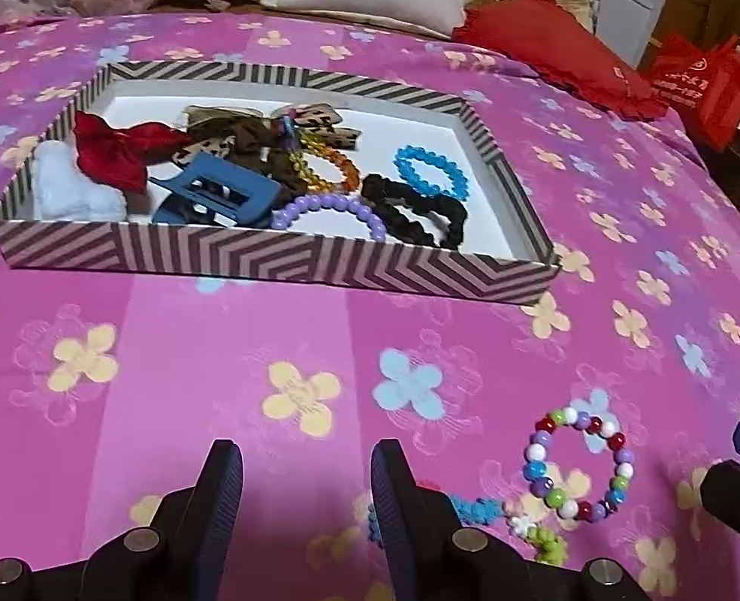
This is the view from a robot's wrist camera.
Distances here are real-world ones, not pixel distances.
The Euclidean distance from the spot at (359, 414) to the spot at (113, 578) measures 15.5 cm.
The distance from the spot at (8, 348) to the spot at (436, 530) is 21.9 cm.
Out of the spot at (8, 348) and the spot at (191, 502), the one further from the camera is the spot at (8, 348).
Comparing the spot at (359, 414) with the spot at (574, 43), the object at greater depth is the spot at (574, 43).
